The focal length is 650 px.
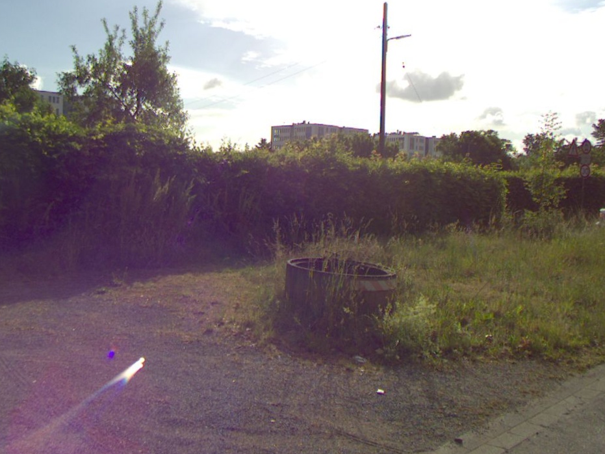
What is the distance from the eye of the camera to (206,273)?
879 cm

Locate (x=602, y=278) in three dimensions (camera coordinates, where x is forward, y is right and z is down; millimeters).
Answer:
(10467, 4374, 710)

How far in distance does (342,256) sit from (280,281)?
852 mm

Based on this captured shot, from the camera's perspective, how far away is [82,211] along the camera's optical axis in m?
9.79

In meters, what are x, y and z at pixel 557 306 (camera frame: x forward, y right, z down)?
(8.32, 2.97, 0.88)

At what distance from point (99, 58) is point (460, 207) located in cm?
1095

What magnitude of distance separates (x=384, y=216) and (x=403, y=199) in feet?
3.04

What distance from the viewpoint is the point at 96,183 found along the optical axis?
33.1 feet

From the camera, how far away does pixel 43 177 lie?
30.9 feet

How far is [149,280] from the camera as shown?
797 cm

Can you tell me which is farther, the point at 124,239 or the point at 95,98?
the point at 95,98

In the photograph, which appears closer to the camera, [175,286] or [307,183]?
[175,286]

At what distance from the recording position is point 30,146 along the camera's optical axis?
8.99 meters

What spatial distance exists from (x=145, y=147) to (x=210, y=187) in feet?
5.73

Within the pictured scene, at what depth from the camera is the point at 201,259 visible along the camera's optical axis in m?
10.0

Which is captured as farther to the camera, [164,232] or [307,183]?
[307,183]

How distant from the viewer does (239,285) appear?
800 cm

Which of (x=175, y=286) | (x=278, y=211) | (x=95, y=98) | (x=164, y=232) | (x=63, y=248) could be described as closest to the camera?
(x=175, y=286)

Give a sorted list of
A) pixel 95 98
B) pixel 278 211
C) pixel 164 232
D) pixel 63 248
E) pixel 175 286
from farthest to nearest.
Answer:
pixel 95 98, pixel 278 211, pixel 164 232, pixel 63 248, pixel 175 286

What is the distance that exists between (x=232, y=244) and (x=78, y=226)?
2.77 meters

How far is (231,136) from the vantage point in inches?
503

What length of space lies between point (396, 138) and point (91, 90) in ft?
99.2

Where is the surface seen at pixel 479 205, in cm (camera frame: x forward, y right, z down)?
(2062, 524, -67)
